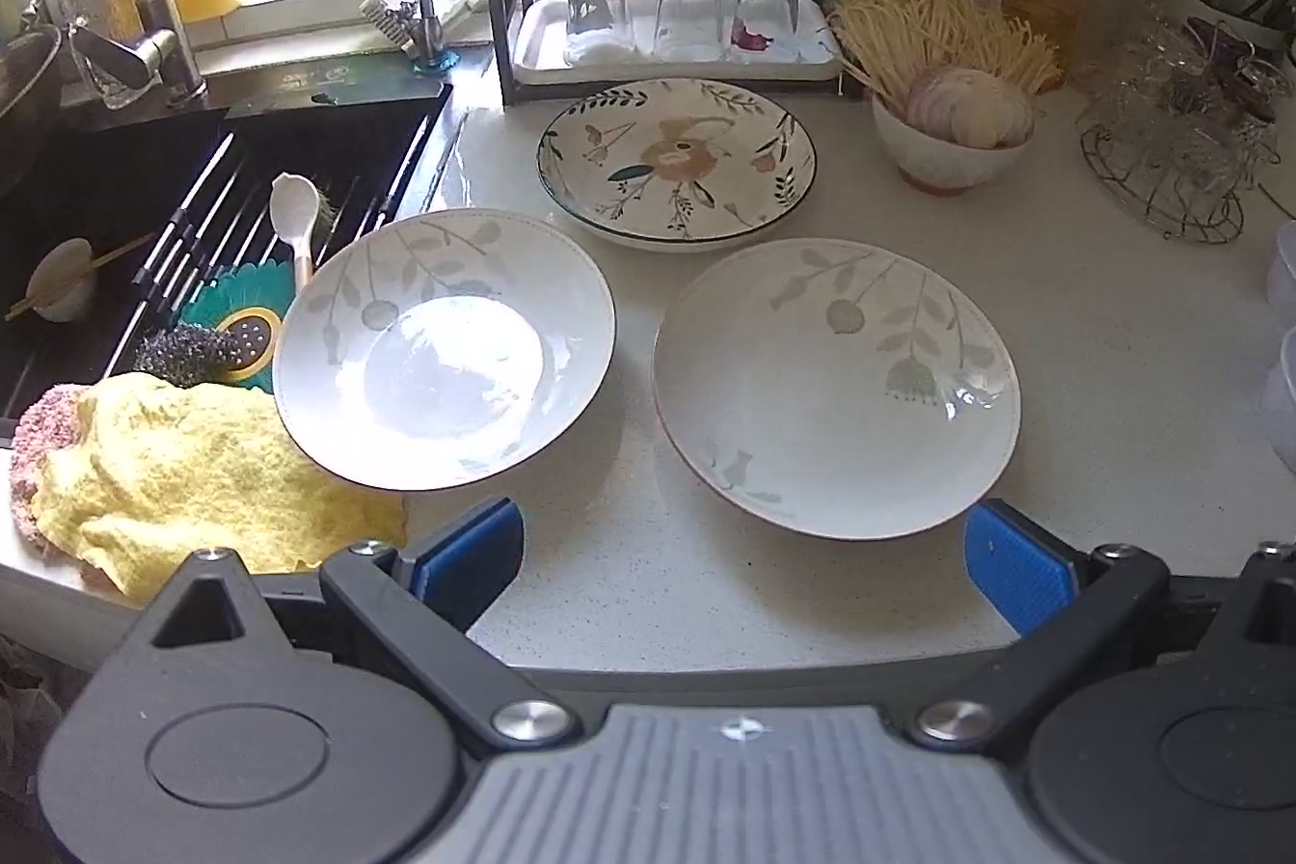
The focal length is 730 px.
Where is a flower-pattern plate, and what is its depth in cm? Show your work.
Location: (669, 161)
Edge pixels: (537, 165), (815, 165)
Size in pixels = 815 - 537 = 278 px
True size ≈ 18.3 cm
Distance = focal length * true size / size in pixels = 730 * 18.3 / 278 = 48.1 cm
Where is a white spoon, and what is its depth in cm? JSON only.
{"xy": [294, 196], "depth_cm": 51.2}
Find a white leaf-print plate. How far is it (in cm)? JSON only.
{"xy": [449, 344], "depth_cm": 37.7}
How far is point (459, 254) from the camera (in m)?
0.403
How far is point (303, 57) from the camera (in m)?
0.587
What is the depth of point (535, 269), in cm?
39.7
